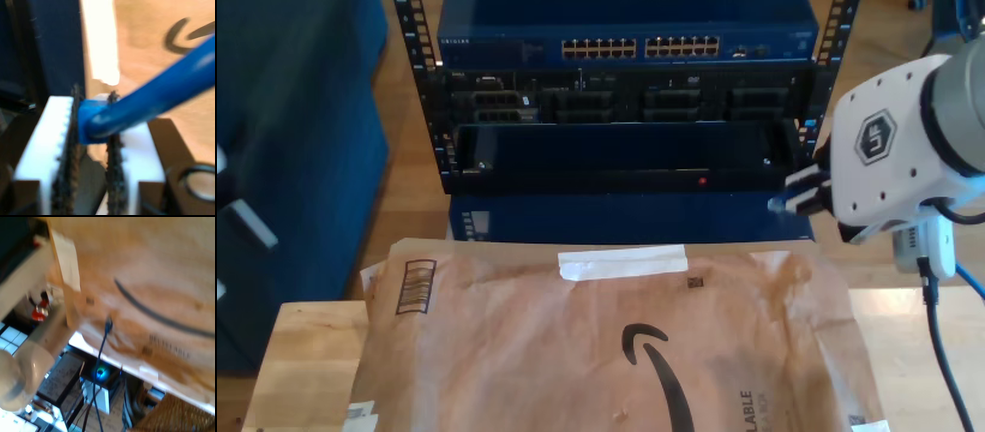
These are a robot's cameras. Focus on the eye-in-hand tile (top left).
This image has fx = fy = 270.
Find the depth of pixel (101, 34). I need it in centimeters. 40.7 cm.
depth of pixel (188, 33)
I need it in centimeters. 34.5 cm.
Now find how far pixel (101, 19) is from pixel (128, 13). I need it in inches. 1.8 in.
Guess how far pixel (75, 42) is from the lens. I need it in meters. 0.477 m.
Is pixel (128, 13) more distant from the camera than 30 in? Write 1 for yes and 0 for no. 0
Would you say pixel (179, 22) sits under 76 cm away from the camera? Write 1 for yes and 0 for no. 1
